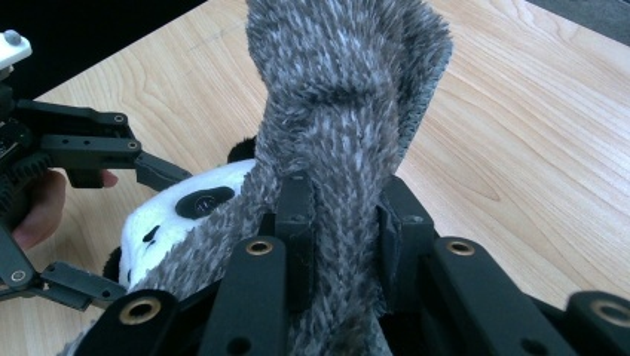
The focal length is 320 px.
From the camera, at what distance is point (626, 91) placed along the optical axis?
0.249 m

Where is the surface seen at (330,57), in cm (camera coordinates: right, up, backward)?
(0.4, 3.3, -8.7)

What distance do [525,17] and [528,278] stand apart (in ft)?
0.816

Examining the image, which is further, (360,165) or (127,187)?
(127,187)

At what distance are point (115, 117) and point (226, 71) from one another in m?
0.158

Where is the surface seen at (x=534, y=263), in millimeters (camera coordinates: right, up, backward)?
(139, -54, -202)

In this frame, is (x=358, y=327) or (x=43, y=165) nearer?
(x=358, y=327)

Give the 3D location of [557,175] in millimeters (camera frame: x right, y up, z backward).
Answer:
(172, 1, -226)

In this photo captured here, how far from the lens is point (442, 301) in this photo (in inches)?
2.43

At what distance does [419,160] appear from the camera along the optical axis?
0.819 ft

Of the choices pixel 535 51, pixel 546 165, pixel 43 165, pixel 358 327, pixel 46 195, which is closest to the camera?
pixel 358 327

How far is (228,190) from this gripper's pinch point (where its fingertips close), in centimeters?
6.5

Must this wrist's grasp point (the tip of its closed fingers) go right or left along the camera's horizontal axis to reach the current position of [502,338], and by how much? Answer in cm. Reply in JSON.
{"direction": "right", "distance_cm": 1.9}

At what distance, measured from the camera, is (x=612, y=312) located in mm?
54

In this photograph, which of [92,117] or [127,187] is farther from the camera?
[127,187]

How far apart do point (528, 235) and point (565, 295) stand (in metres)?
0.039

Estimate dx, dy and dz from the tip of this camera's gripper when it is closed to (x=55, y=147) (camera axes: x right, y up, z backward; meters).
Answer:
(-0.151, 0.023, -0.064)

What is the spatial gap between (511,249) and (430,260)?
0.175 meters

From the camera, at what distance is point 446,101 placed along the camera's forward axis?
27.2 centimetres

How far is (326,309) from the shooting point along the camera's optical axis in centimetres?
7.9

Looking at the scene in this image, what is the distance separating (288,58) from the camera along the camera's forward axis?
3.56 inches

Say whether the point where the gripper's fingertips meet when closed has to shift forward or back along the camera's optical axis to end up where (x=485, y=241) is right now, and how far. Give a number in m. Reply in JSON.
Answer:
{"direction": "forward", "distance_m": 0.101}

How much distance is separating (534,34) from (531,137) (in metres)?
0.116

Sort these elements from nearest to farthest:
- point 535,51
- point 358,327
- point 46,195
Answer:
point 358,327, point 46,195, point 535,51

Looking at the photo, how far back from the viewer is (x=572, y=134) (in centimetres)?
23.9

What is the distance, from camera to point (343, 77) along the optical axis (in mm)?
87
